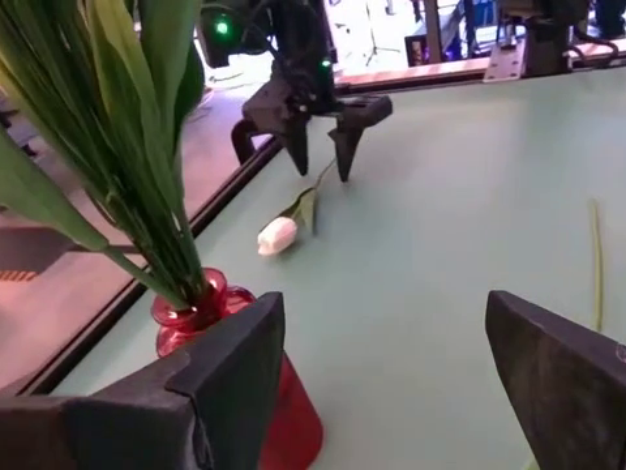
(1) How far sideways must you move the gripper to be aligned with the red vase at (294, 426) in cm? Reply in plain English.
Solution: The left-right offset of the red vase at (294, 426) with respect to the end effector is 3.8 cm to the left.
